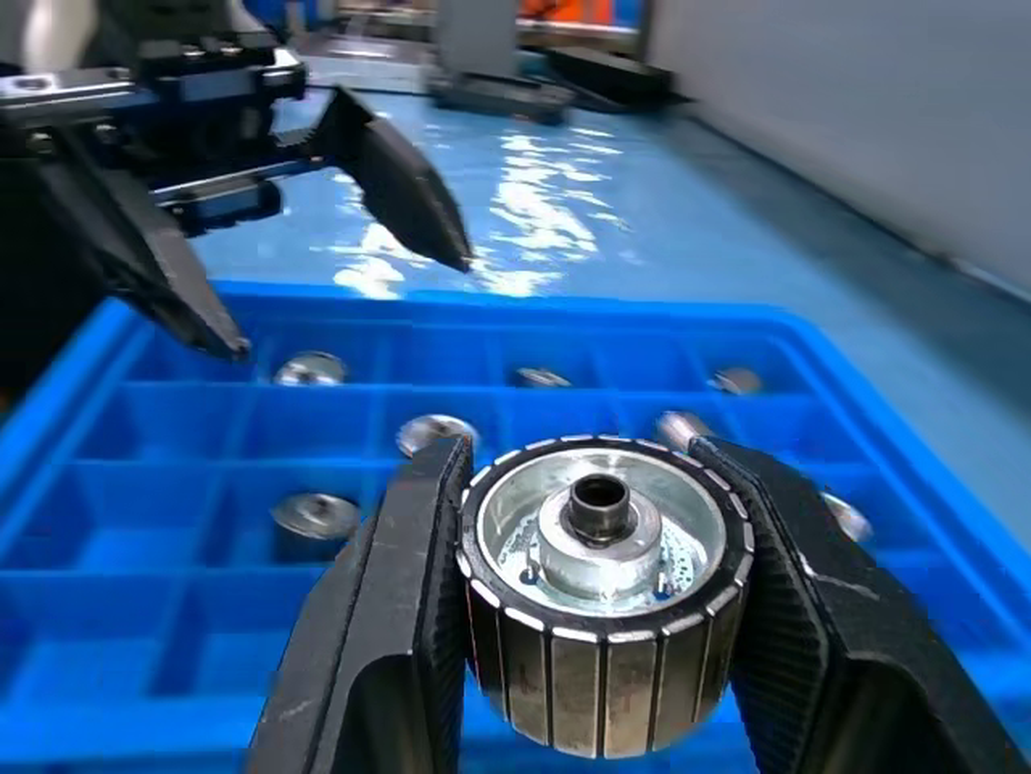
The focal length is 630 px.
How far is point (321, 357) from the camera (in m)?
0.300
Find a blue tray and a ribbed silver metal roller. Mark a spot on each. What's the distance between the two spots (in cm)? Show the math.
Blue tray: at (198, 589), depth ~ 19.5 cm
Ribbed silver metal roller: at (606, 549), depth ~ 7.0 cm
Gap in the image plane ~ 11.7 cm
Depth gap = 19.5 - 7.0 = 12.5 cm
Total distance = sqrt(gap in the image plane**2 + depth gap**2) = sqrt(11.7**2 + 12.5**2) = 17.1 cm
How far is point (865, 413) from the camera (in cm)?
27.0
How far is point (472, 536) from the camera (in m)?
0.076
